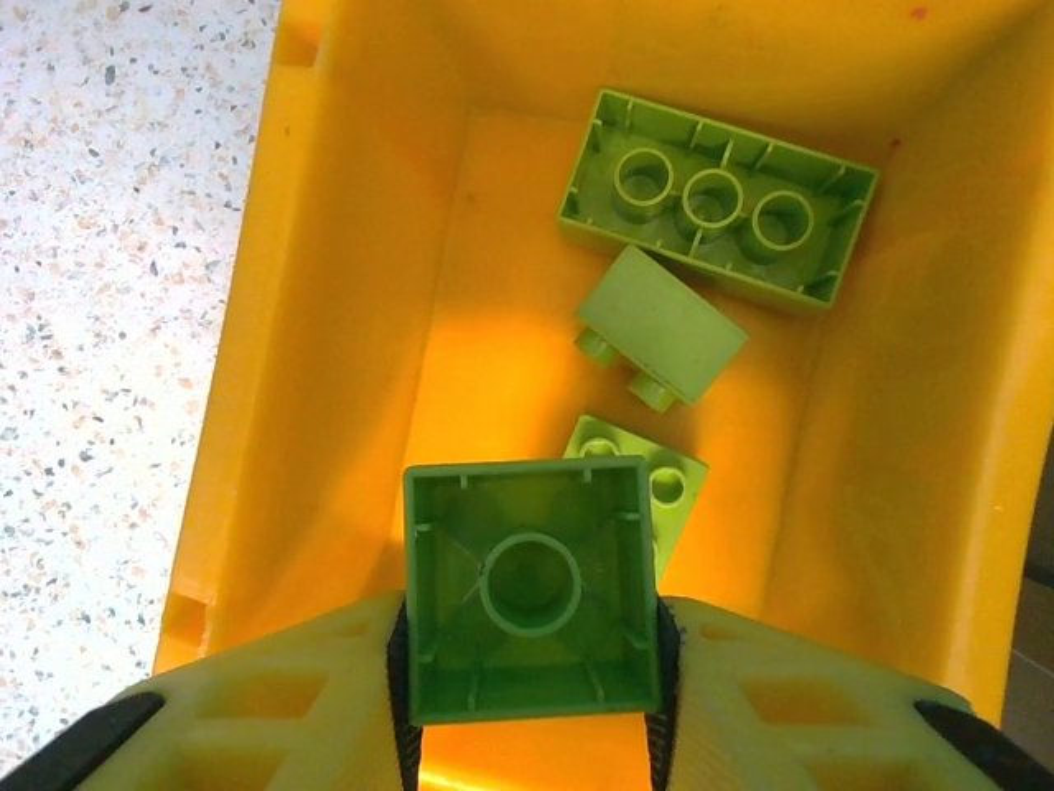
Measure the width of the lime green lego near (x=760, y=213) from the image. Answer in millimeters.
approximately 32 mm
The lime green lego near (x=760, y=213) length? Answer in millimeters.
approximately 62 mm
